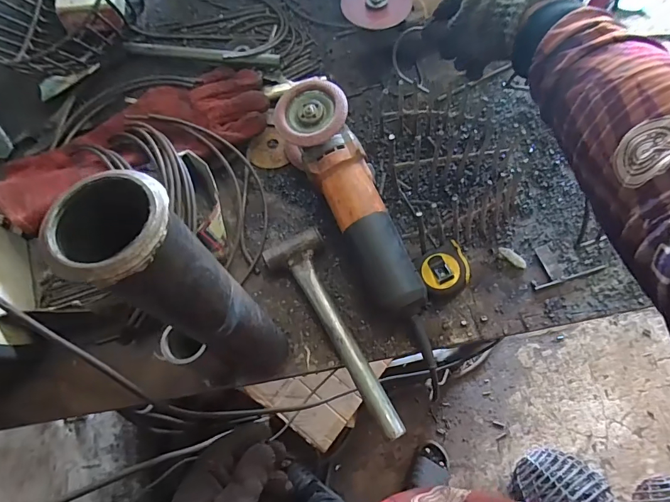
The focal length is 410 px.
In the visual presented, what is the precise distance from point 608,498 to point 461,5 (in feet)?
4.020

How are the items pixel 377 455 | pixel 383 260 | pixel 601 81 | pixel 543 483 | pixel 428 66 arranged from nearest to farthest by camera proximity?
pixel 601 81
pixel 383 260
pixel 428 66
pixel 543 483
pixel 377 455

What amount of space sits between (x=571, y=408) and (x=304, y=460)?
0.820m

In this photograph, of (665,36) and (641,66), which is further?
(665,36)

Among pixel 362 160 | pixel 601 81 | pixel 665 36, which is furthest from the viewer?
pixel 665 36

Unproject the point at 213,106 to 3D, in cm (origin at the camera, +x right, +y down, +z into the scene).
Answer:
(-15.4, -18.6, 53.7)

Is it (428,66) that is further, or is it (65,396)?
(428,66)

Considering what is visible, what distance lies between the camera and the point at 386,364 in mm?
1018

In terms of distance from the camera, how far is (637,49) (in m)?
0.266

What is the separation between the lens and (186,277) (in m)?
0.220

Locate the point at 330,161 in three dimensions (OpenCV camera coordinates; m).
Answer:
(-0.004, -0.100, 0.459)

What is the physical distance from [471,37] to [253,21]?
0.387 m

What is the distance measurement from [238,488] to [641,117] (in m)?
0.402

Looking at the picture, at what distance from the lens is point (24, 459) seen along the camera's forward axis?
76.7cm

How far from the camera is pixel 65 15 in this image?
0.586m

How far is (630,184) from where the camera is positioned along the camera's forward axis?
0.799ft

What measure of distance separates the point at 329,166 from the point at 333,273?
0.124 metres

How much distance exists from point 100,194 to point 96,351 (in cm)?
34.4

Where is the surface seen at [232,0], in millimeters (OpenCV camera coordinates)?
(-161, -398, 659)

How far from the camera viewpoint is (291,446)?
118.9cm

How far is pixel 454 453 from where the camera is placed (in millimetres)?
1173

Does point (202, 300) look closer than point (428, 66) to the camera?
Yes

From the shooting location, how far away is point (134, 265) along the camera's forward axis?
18.1 cm
